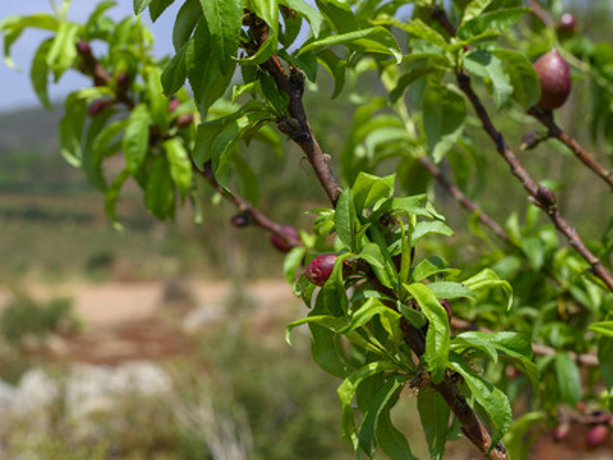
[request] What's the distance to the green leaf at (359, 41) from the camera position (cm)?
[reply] about 80.6 centimeters
